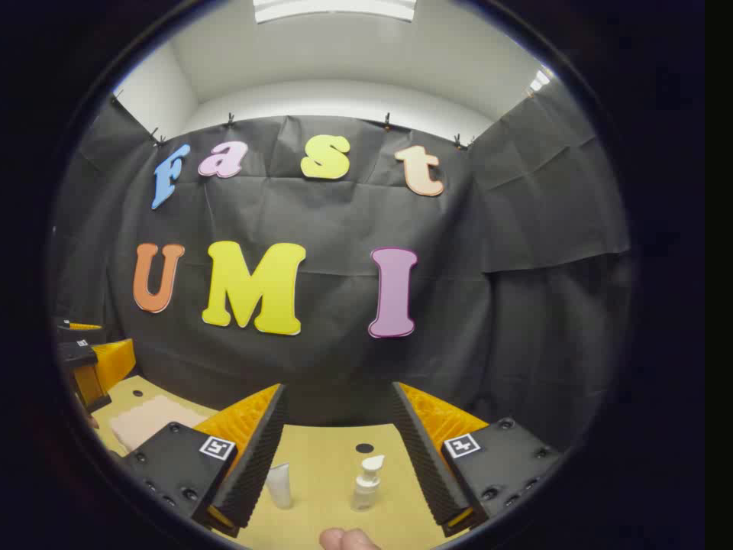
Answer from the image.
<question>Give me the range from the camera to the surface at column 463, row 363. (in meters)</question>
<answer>Roughly 0.821 meters</answer>
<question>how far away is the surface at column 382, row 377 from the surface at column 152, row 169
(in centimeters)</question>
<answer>Roughly 129.7 centimeters</answer>
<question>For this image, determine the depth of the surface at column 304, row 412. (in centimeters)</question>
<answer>Roughly 69.6 centimeters</answer>
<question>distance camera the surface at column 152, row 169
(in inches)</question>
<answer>Roughly 26.1 inches</answer>
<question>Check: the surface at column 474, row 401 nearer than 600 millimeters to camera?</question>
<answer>No</answer>
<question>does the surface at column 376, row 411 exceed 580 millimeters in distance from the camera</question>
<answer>Yes</answer>
